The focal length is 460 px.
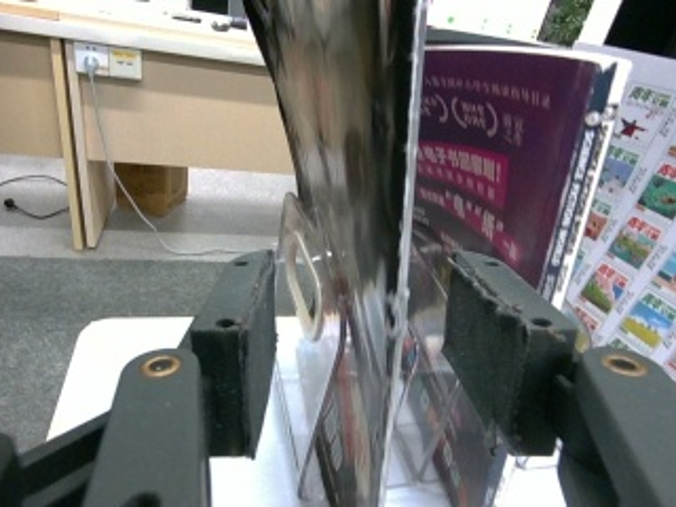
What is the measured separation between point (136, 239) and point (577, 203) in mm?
1707

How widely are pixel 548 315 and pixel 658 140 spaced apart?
266 millimetres

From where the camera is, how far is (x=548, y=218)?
0.158 meters

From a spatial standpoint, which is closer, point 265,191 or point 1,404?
point 1,404

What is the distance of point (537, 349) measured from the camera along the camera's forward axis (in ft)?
0.238

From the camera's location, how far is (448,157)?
21.7cm

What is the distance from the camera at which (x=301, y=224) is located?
0.895 ft

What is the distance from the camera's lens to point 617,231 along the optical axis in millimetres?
304

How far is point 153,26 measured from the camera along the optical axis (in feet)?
4.115

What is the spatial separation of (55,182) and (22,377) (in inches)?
43.45

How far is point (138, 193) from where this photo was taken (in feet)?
5.793

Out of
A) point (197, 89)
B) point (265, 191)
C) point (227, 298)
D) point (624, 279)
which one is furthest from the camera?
point (265, 191)

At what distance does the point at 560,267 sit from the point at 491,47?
0.270ft

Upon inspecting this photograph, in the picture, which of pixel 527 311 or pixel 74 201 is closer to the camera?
pixel 527 311

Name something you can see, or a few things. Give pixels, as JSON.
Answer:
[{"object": "magazine", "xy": [360, 212]}]

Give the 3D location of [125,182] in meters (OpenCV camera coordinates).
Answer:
(-0.816, -0.272, 1.729)

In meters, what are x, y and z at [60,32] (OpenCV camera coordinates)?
(-0.725, -0.576, 1.163)

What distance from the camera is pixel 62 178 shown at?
6.283 feet
